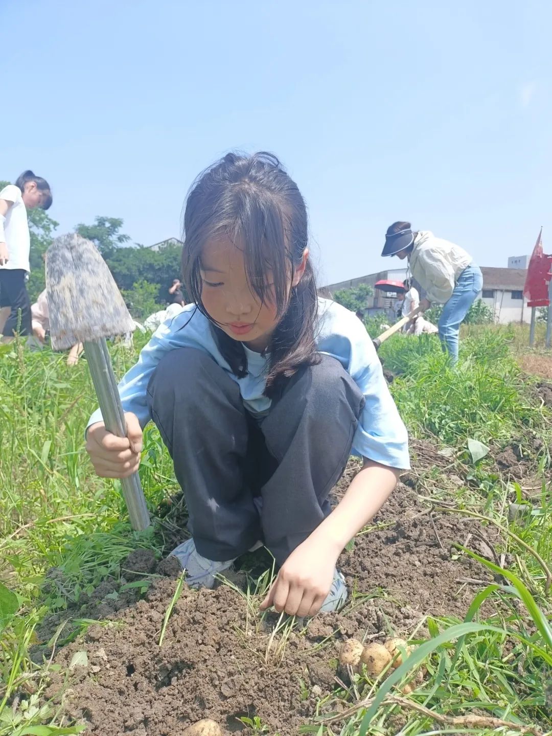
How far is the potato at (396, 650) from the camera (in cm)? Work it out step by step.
Endpoints: (412, 646), (393, 667)
Real span ≈ 5.9 cm
Span in pixels = √((412 − 393)² + (667 − 646)²) = 28 px
Focal length ≈ 520 px
Distance = focal length × real span / span in pixels = 520 × 5.9 / 28 = 109.6 cm
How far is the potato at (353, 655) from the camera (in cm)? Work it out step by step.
Endpoints: (354, 639), (345, 667)
Real span ≈ 6.1 cm
Span in pixels = √((354 − 345)² + (667 − 639)²) = 29 px
Distance = focal length × real span / span in pixels = 520 × 6.1 / 29 = 109.4 cm
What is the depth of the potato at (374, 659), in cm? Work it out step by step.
Endpoints: (388, 650), (368, 674)
Real span ≈ 6.2 cm
Span in pixels = √((388 − 368)² + (674 − 650)²) = 31 px
Distance = focal length × real span / span in pixels = 520 × 6.2 / 31 = 104.0 cm
